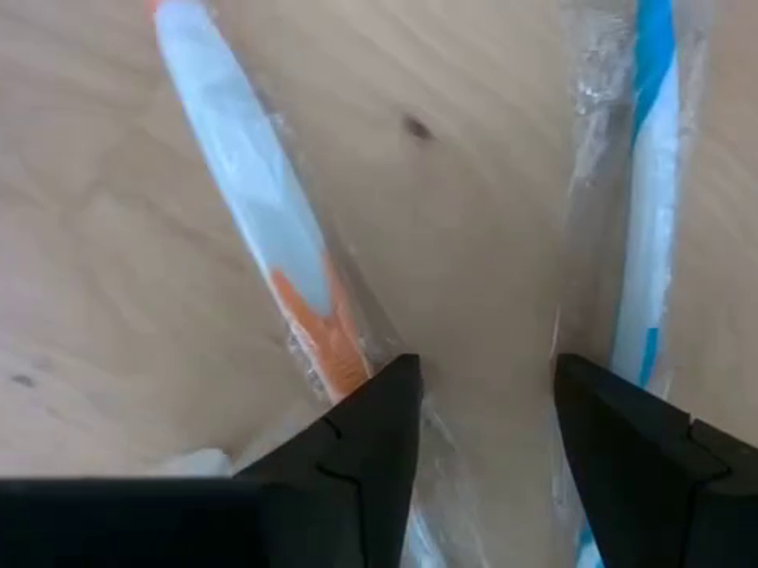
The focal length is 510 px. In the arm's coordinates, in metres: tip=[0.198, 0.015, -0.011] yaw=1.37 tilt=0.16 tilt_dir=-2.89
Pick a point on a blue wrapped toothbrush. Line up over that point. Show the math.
Blue wrapped toothbrush: at (648, 221)
Spot straight below the gripper: (486, 370)
Gap right in the picture ≈ 0.031 m
Gap up in the picture ≈ 0.033 m
Picture right, in the arm's axes = (cos(yaw), sin(yaw)) = (cos(1.37), sin(1.37)) = (0.199, 0.980)
Picture up, in the arm's axes = (-sin(yaw), cos(yaw)) = (-0.980, 0.199)
Move = gap right × picture right + gap up × picture up = 0.031 × (0.199, 0.980) + 0.033 × (-0.980, 0.199) = (-0.026, 0.037) m
Goal = tip + move = (0.198, 0.015) + (-0.026, 0.037) = (0.172, 0.052) m
Length of the move = √((-0.026)² + 0.037²) = 0.045 m
Already lined up (within 0.02 m)? 0.045 ≥ 0.02, so no
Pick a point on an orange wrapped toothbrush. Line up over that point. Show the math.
Orange wrapped toothbrush: at (264, 253)
Spot straight below the gripper: (486, 370)
Gap right in the picture ≈ -0.046 m
Gap up in the picture ≈ 0.025 m
Picture right, in the arm's axes = (cos(yaw), sin(yaw)) = (cos(1.37), sin(1.37)) = (0.199, 0.980)
Picture up, in the arm's axes = (-sin(yaw), cos(yaw)) = (-0.980, 0.199)
Move = gap right × picture right + gap up × picture up = -0.046 × (0.199, 0.980) + 0.025 × (-0.980, 0.199) = (-0.034, -0.040) m
Goal = tip + move = (0.198, 0.015) + (-0.034, -0.040) = (0.164, -0.025) m
Length of the move = √((-0.034)² + (-0.040)²) = 0.052 m
Already lined up (within 0.02 m)? 0.052 ≥ 0.02, so no
